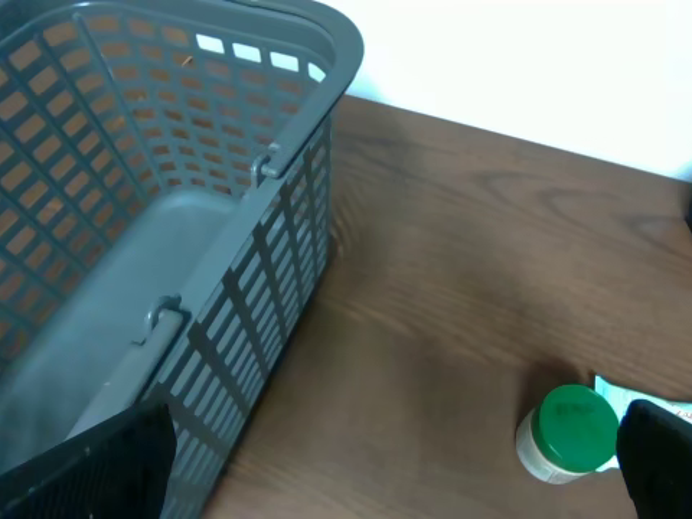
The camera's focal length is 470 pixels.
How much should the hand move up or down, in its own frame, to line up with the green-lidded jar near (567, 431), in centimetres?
down by 21.6
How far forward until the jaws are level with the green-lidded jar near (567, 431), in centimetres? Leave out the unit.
20.4
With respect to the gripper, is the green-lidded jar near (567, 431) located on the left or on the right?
right
